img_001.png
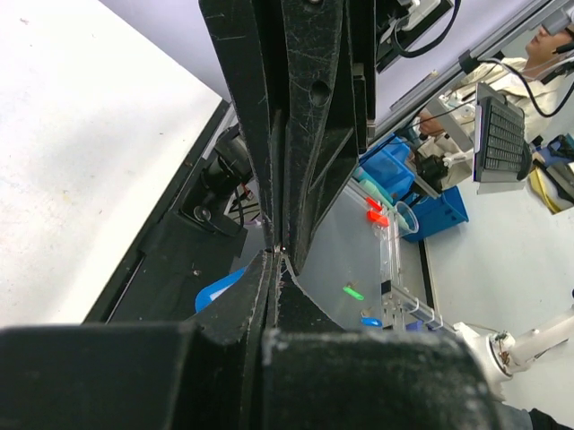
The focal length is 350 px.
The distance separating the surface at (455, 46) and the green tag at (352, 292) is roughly 527 mm.
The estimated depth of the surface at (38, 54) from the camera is 533 mm.
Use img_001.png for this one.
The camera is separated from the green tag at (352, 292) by 746 mm.
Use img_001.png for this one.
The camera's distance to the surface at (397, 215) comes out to 978 mm.
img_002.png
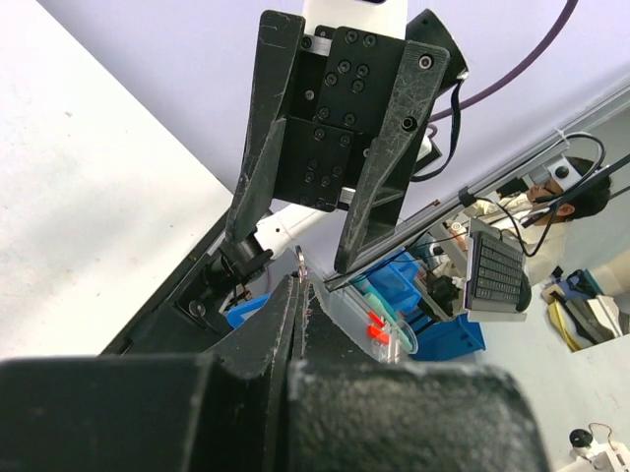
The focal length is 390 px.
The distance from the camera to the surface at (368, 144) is 221 mm.
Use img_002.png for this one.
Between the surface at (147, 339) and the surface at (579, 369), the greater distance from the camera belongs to the surface at (579, 369).
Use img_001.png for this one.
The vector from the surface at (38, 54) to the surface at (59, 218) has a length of 284 mm.
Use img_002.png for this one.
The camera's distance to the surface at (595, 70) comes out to 665 mm.
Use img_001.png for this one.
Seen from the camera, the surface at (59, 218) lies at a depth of 440 mm.
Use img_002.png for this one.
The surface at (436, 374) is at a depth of 33 mm.
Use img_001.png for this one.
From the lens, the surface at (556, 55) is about 563 mm away.
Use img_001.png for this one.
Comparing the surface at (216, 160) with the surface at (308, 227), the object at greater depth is the surface at (216, 160).
